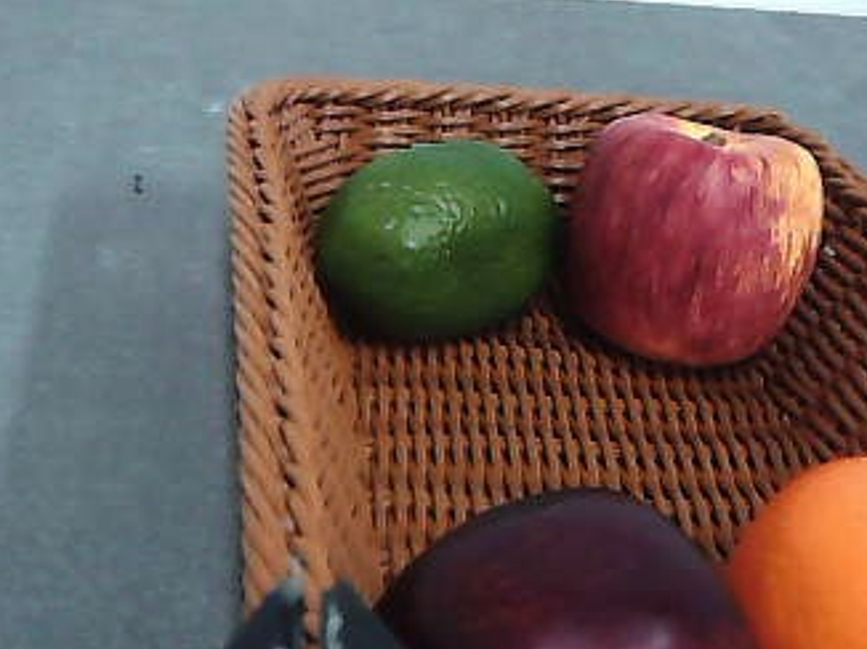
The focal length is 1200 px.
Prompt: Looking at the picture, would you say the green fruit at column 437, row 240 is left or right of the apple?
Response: Left.

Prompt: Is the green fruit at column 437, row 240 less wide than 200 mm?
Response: Yes.

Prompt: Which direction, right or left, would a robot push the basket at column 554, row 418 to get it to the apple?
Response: Right.

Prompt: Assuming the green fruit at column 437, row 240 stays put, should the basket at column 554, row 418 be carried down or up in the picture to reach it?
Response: Up.

